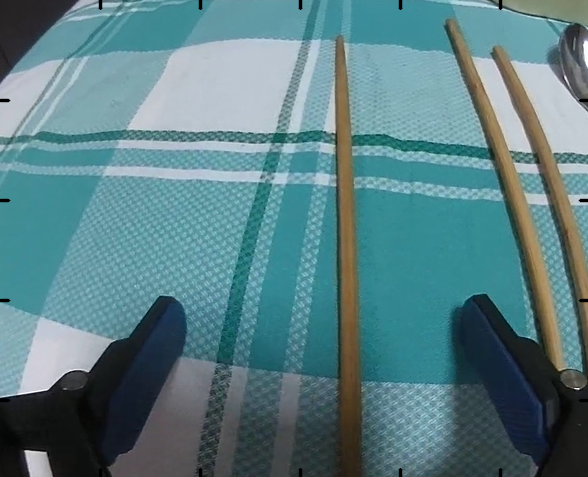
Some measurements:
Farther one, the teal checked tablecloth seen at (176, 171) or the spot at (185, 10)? the spot at (185, 10)
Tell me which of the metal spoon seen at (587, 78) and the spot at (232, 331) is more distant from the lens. the metal spoon seen at (587, 78)
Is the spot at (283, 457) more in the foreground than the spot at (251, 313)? yes
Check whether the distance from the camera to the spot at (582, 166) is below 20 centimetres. yes
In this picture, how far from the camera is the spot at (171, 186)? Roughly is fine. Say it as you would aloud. fifteen centimetres
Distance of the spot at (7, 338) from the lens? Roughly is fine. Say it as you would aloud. twelve centimetres
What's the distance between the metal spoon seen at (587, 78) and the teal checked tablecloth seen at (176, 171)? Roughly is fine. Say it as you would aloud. twenty-two centimetres
